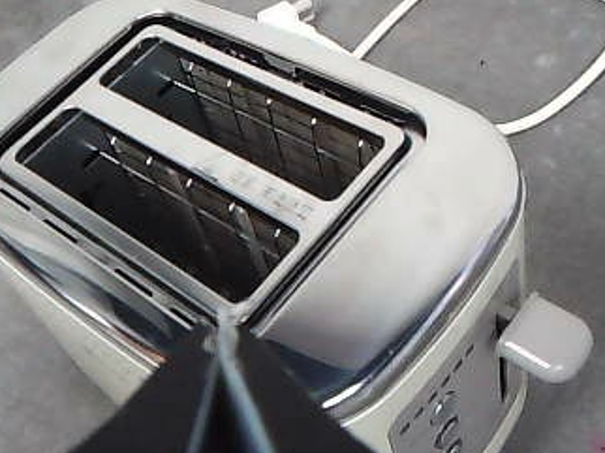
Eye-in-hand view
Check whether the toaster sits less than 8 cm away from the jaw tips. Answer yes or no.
No
